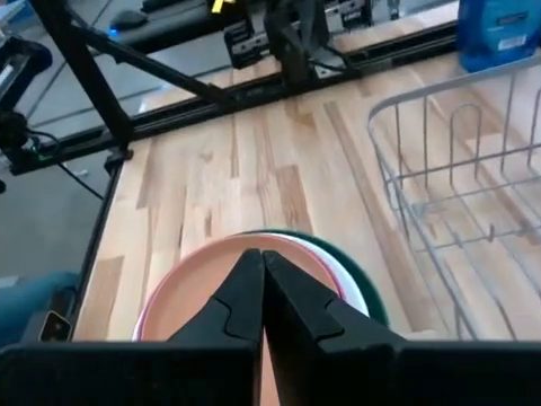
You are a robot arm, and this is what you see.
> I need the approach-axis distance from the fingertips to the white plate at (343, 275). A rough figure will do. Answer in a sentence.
The remaining forward travel before the fingers are even with the white plate at (343, 275) is 20 centimeters.
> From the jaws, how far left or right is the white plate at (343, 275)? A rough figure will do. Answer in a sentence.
Compared with the fingertips, the white plate at (343, 275) sits off to the side by 10 centimeters to the right.
